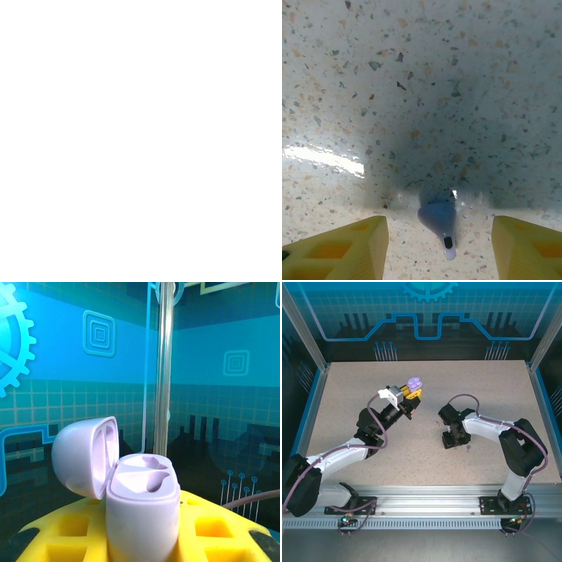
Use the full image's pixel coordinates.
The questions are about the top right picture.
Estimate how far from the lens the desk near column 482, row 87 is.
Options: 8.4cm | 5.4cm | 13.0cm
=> 8.4cm
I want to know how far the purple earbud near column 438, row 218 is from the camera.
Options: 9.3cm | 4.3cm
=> 9.3cm
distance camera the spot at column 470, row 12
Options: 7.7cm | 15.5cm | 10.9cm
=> 7.7cm
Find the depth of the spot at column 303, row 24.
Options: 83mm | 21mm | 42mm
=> 83mm
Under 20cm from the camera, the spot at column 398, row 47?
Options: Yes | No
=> Yes
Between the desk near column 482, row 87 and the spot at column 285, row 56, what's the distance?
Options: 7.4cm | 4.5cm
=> 7.4cm
